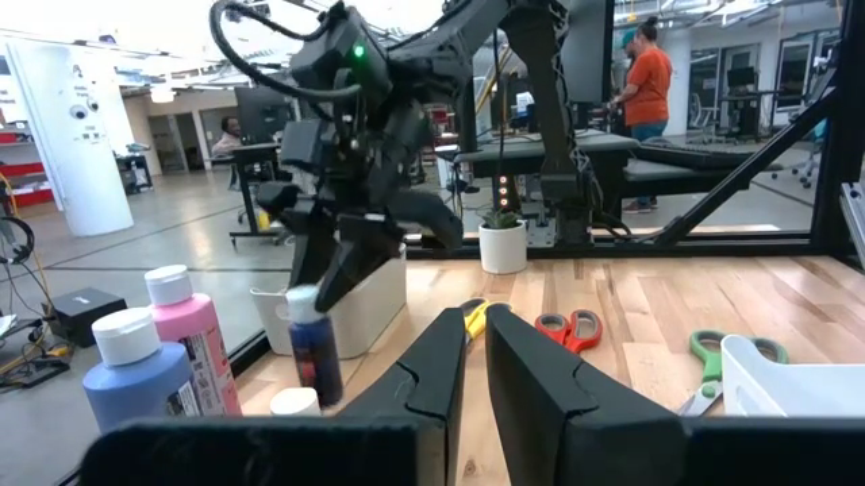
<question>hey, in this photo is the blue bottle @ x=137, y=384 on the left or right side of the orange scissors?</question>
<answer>left</answer>
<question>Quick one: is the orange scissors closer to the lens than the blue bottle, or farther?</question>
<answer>farther</answer>
